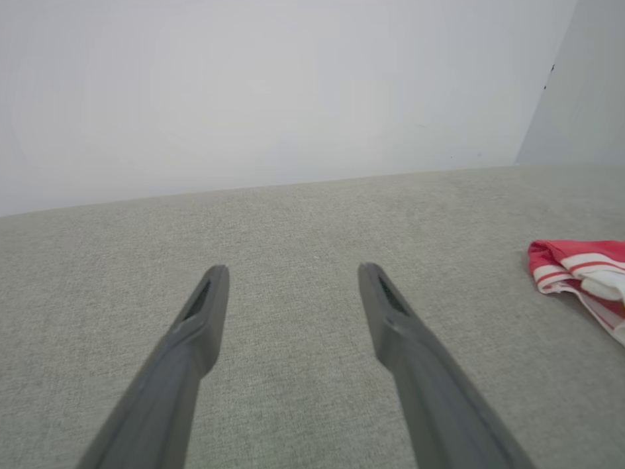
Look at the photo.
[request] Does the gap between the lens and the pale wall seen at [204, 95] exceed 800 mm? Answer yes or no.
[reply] No
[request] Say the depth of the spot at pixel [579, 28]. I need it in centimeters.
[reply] Approximately 60.5 cm.
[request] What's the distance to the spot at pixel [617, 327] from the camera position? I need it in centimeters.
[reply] The camera is 22.8 cm from the spot at pixel [617, 327].
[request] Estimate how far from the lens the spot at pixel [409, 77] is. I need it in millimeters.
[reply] The depth is 562 mm.
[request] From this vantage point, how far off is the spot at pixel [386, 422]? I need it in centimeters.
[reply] About 17.8 cm.
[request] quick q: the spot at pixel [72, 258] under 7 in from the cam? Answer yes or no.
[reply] No
